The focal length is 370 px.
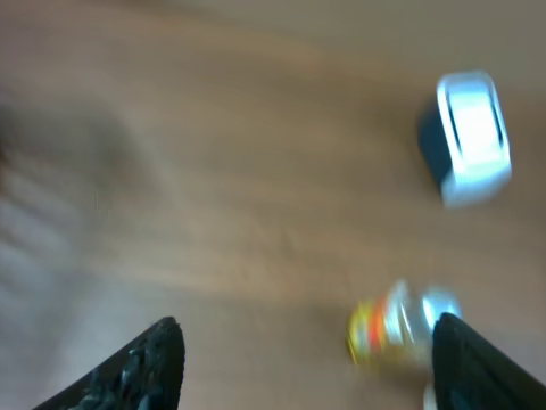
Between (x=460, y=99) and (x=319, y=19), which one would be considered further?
(x=319, y=19)

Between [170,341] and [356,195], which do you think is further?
[356,195]

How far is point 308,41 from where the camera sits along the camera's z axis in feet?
1.81

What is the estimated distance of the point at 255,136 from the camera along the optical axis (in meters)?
0.48

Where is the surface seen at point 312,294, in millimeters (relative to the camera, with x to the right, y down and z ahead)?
(44, 98, 402)

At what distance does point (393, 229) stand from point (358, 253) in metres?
0.06

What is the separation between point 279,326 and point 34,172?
12.49 inches

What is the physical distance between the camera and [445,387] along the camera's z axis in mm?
85

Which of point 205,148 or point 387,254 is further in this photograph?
point 205,148

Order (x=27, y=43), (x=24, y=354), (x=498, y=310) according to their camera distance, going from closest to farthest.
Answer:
(x=24, y=354)
(x=498, y=310)
(x=27, y=43)

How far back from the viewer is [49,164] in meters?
0.44

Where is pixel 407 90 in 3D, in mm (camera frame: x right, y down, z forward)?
(207, -176, 549)

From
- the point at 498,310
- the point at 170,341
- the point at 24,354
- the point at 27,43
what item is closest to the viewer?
the point at 170,341

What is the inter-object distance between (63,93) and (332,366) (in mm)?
453

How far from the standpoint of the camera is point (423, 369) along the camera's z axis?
0.38 metres

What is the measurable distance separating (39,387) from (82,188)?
0.20m

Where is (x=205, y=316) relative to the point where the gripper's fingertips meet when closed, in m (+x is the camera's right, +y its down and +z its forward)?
(-0.076, 0.078, 0.288)

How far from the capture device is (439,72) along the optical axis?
21.91 inches

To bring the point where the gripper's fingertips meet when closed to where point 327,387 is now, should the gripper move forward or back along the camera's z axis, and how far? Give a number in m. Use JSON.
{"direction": "forward", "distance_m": 0.268}

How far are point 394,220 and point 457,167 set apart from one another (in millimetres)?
98

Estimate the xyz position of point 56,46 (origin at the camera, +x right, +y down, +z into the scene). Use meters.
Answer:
(-0.283, -0.209, 0.513)

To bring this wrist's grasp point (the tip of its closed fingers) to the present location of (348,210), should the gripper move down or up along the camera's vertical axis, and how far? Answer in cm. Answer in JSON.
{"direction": "up", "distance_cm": 2.8}

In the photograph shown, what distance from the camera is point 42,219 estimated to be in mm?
410

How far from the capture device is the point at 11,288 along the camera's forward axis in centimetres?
37.7

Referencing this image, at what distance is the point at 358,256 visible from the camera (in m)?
0.43

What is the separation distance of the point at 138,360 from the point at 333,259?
36.2 cm

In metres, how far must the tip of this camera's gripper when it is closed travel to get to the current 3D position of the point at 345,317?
0.32
